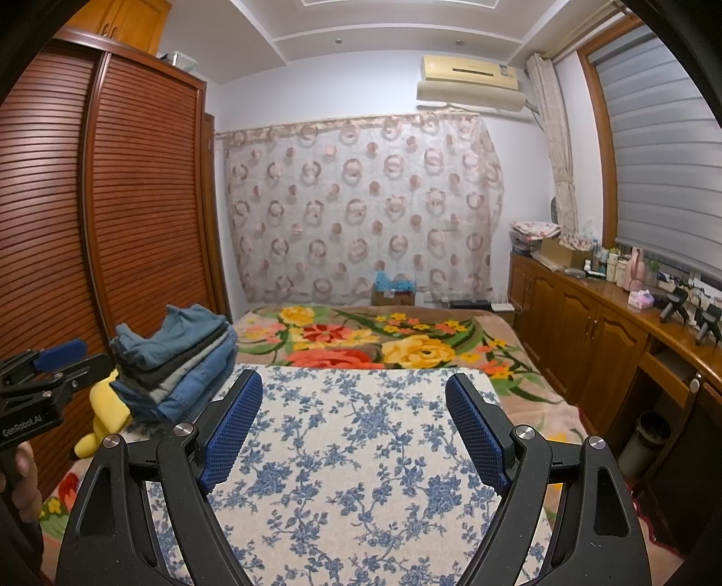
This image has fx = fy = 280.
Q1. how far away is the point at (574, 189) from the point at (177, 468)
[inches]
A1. The distance is about 92.6 inches.

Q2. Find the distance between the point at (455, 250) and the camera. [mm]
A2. That's 2057 millimeters.

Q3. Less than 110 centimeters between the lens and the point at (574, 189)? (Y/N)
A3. N.

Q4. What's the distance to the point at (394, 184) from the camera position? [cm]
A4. Roughly 198.9 centimeters.

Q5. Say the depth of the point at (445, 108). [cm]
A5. It's about 172.2 centimeters away.

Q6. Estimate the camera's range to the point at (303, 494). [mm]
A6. Roughly 286 millimeters from the viewpoint.

